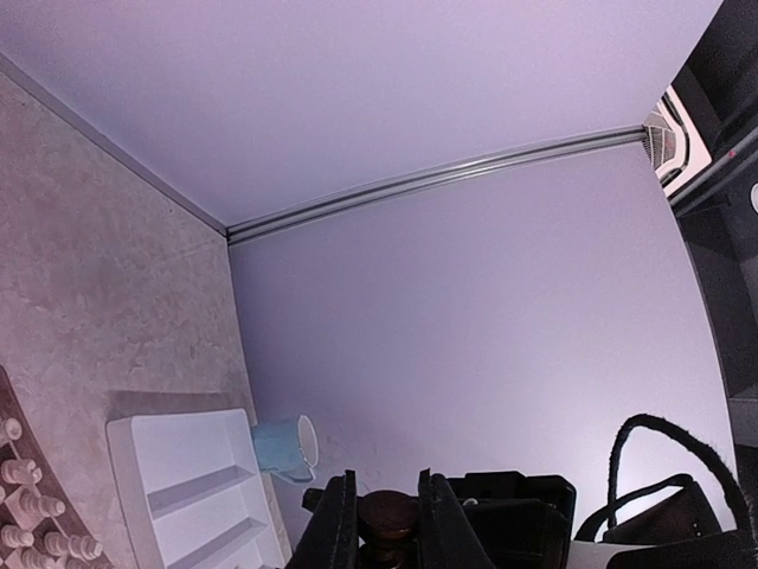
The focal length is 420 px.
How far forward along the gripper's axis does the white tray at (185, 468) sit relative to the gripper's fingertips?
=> Roughly 23.1 cm
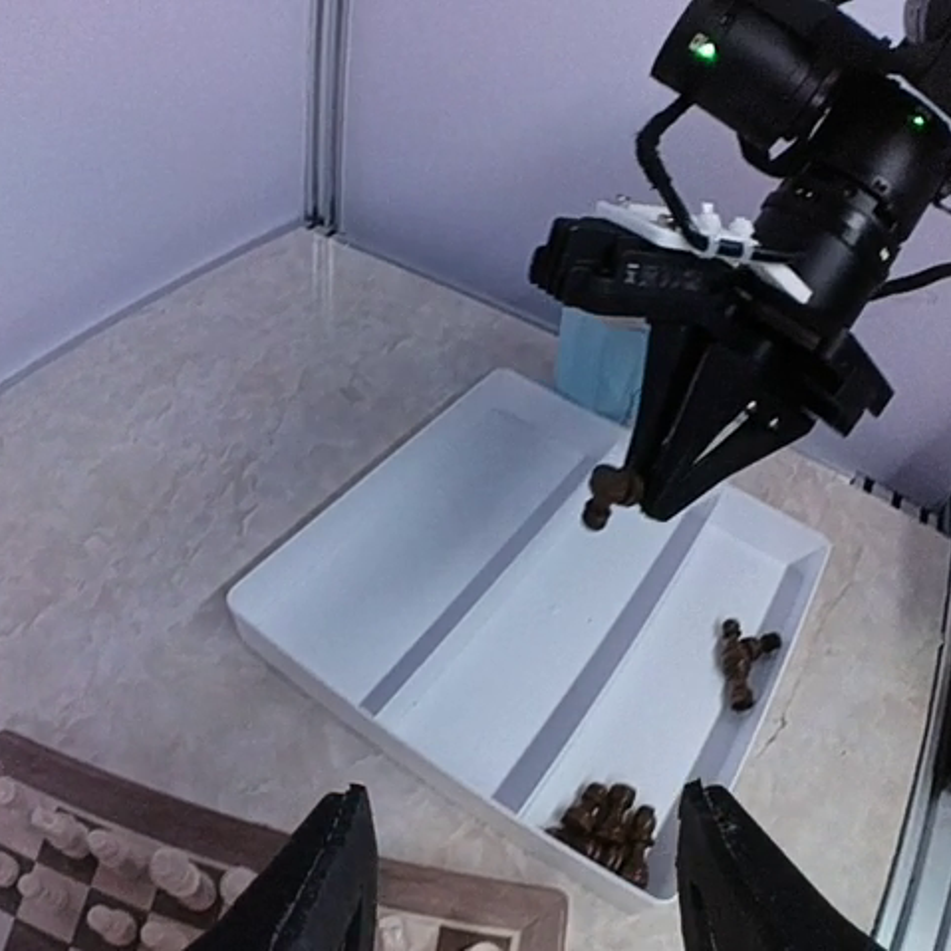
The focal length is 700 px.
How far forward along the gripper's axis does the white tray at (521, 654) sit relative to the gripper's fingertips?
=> Roughly 23.6 cm
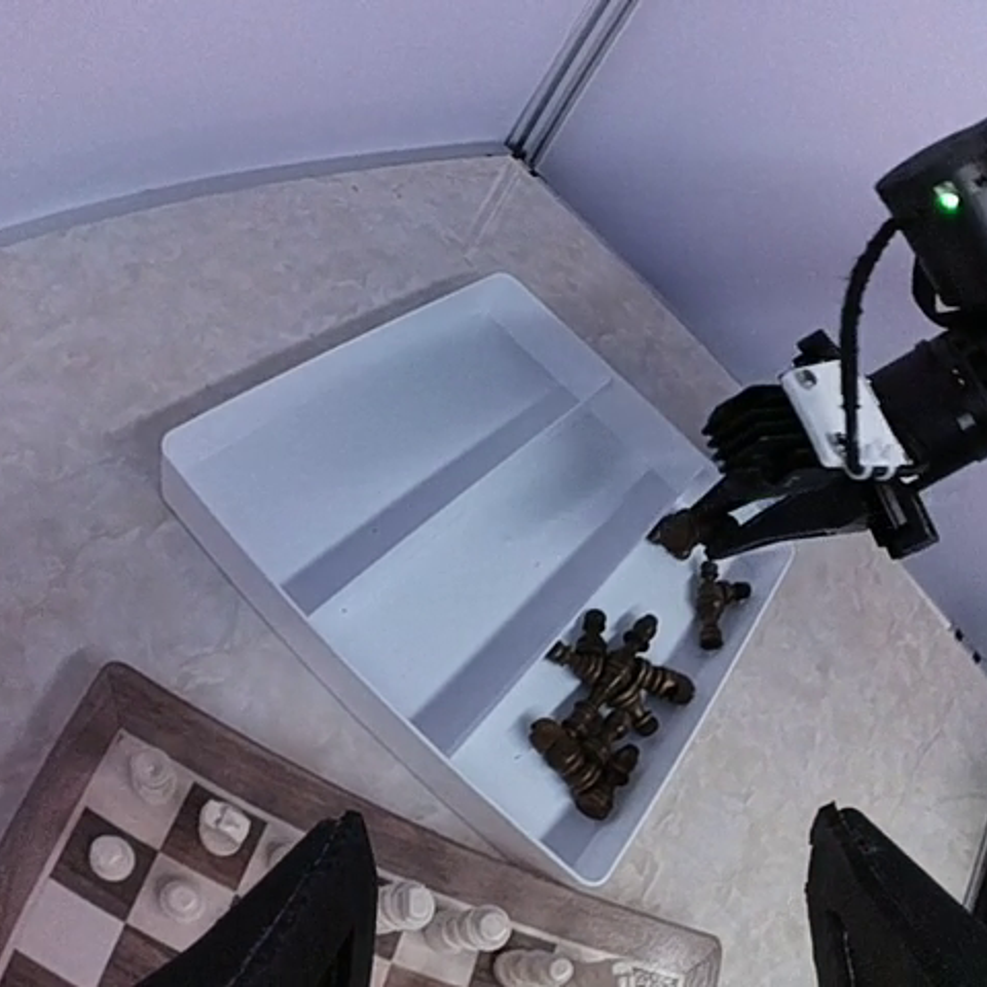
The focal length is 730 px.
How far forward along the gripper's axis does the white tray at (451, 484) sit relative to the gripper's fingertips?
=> Roughly 29.1 cm
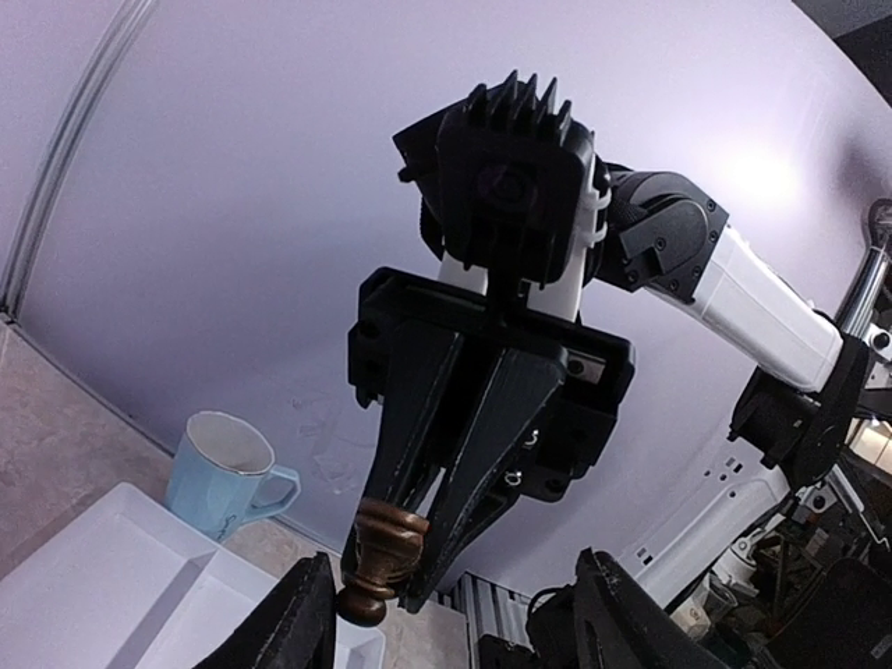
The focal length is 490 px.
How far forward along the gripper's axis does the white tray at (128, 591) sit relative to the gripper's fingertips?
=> Roughly 11.0 cm
